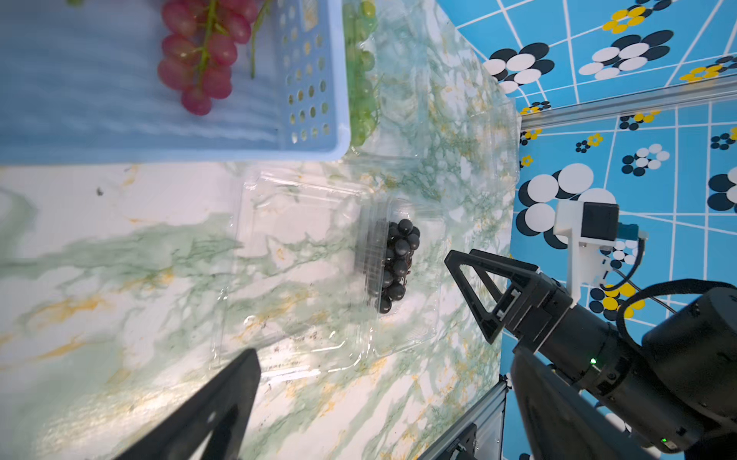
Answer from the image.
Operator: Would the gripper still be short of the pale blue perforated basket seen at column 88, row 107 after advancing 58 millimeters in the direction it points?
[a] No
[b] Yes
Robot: b
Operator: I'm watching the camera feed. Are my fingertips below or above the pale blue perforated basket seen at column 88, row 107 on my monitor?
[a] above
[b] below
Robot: b
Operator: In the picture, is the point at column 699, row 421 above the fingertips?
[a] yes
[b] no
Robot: b
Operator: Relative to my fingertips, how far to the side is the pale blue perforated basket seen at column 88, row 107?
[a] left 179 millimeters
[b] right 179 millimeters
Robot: a
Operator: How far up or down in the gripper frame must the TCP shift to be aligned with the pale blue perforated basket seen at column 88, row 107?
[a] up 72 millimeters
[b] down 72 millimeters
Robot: a
